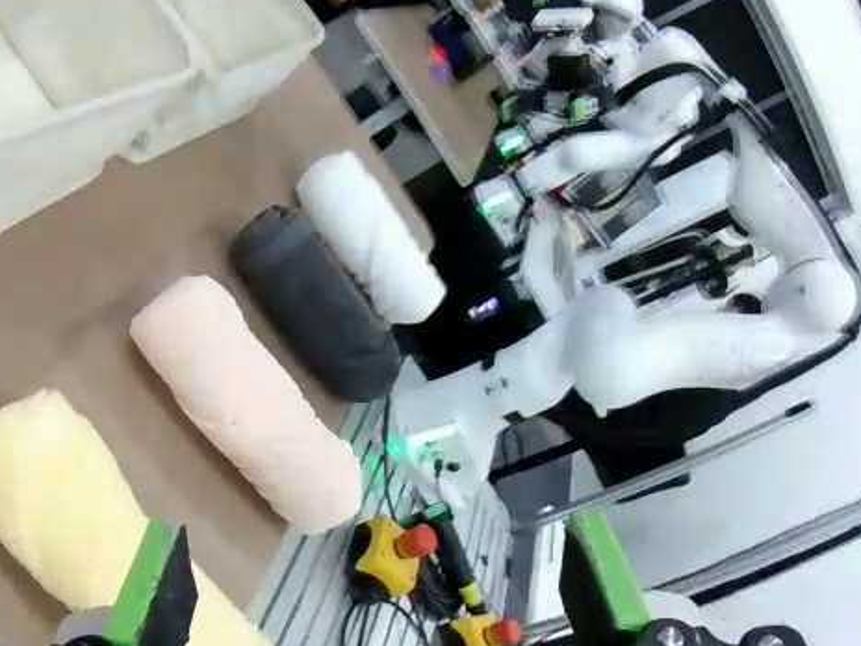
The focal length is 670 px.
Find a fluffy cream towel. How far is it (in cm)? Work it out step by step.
Position in the image: (231, 387)
Opposite edges: (162, 295), (341, 522)
Apparent size = sqrt((341 - 162)^2 + (522 - 295)^2) = 289 px
Actual size: about 21.3 cm
Depth = focal length * actual size / apparent size = 670 * 21.3 / 289 = 49.4 cm
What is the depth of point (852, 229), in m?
3.558
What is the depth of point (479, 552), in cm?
107.2
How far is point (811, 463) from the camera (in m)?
2.572
